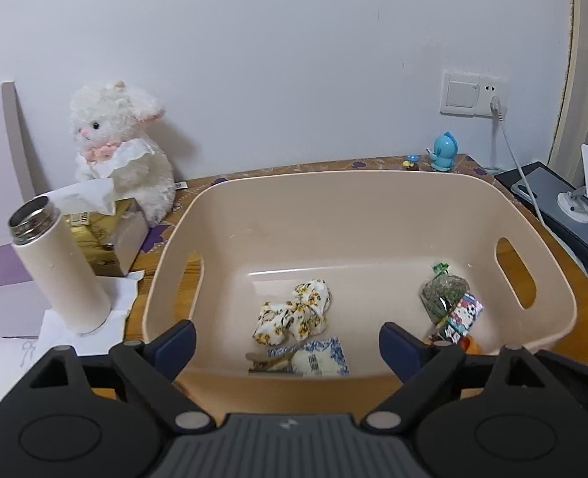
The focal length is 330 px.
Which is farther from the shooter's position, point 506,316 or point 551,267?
point 506,316

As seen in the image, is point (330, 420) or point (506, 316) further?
point (506, 316)

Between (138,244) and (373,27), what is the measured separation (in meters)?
0.50

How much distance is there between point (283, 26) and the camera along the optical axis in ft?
1.45

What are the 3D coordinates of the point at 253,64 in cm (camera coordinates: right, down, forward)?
(-6.5, -27.9, 47.3)

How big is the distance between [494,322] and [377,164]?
0.38 m

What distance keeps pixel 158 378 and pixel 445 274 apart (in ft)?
1.08

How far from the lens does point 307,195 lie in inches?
12.70

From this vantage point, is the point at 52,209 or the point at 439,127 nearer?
the point at 52,209

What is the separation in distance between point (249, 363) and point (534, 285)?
351mm

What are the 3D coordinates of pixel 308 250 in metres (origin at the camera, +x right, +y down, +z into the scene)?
(0.016, 0.013, 0.362)

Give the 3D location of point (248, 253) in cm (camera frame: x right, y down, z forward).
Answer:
(-5.0, 1.5, 35.7)

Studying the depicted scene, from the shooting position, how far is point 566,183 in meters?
0.60

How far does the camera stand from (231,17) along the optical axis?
41.8 cm

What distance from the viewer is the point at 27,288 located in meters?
0.52

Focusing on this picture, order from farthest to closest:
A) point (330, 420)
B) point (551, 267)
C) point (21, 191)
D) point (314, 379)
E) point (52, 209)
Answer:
point (21, 191), point (52, 209), point (551, 267), point (314, 379), point (330, 420)

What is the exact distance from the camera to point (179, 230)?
0.26m

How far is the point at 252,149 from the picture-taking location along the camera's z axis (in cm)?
56.5

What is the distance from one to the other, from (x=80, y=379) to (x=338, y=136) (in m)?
0.57

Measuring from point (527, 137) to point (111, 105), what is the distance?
33.84 inches

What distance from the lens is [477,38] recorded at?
1.560 ft

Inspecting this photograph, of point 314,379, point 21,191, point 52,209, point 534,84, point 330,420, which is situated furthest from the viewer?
point 534,84

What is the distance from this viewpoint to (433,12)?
44.3 centimetres
